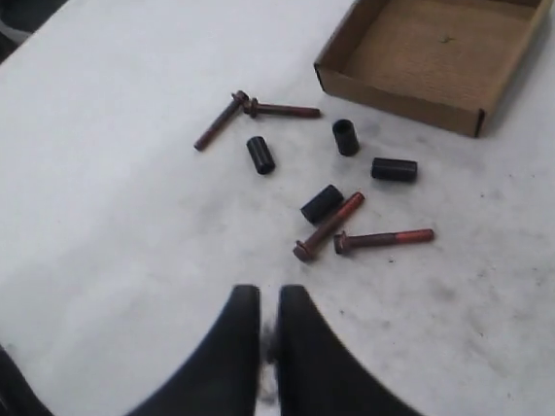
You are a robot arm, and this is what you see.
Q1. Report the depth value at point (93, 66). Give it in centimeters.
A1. Around 57.6 centimeters

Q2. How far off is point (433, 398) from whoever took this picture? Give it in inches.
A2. Around 12.6 inches

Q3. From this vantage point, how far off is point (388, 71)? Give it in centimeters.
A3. Around 44.1 centimeters

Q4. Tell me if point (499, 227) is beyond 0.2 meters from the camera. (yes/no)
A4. Yes

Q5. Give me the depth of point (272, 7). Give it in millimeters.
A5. Around 531 millimeters

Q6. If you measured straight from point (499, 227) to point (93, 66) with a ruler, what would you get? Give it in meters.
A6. Around 0.484 meters

